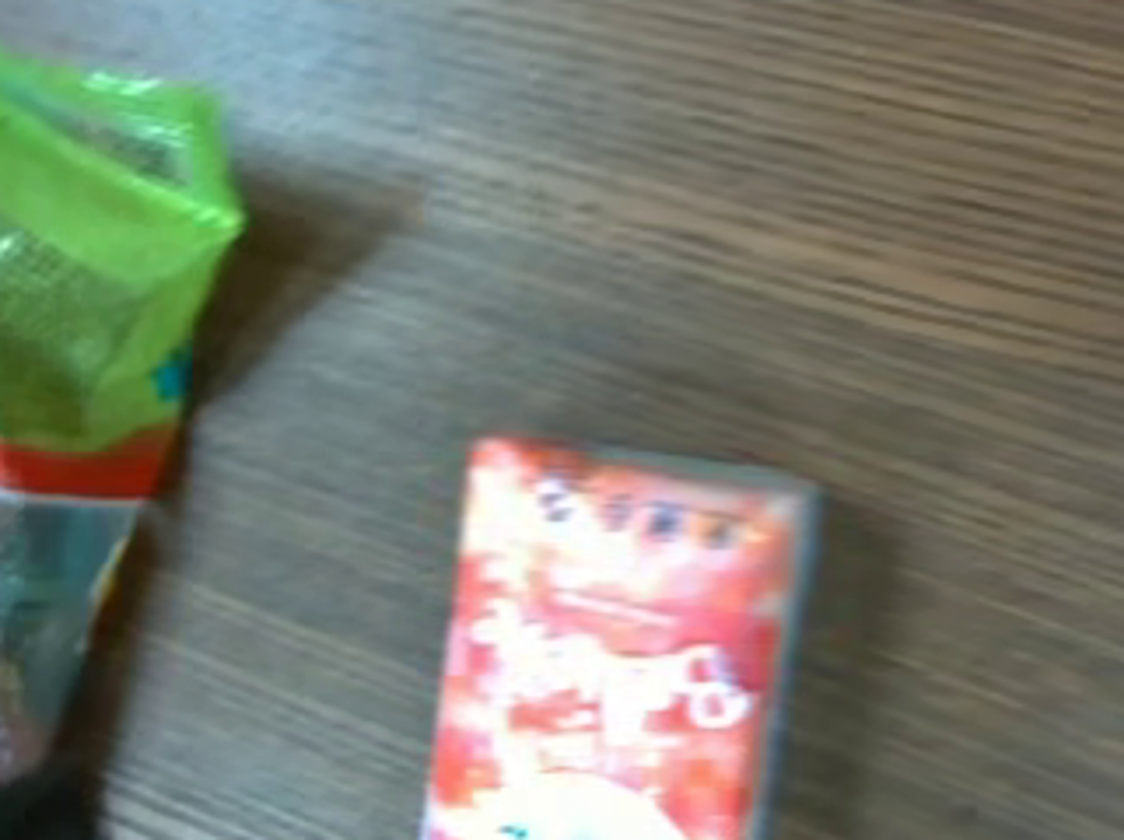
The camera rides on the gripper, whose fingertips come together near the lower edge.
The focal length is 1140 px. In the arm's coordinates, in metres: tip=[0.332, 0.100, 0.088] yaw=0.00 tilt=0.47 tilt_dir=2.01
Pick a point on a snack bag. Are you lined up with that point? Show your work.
Snack bag: pixel (635, 551)
Going straight down, the gripper lands at: (734, 644)
Gap right in the picture: about -0.015 m
Gap up in the picture: about 0.013 m
Picture right, in the arm's axes = (cos(yaw), sin(yaw)) = (cos(0.00), sin(0.00)) = (1.000, 0.000)
Picture up, in the arm's axes = (-sin(yaw), cos(yaw)) = (0.000, 1.000)
Move = gap right * picture right + gap up * picture up = -0.015 * (1.000, 0.000) + 0.013 * (0.000, 1.000) = (-0.015, 0.013) m
Goal = tip + move = (0.332, 0.100) + (-0.015, 0.013) = (0.317, 0.113) m
Length of the move = sqrt((-0.015)^2 + 0.013^2) = 0.01985 m
Lined up (within 0.02 m)? 0.01985 < 0.02, so yes
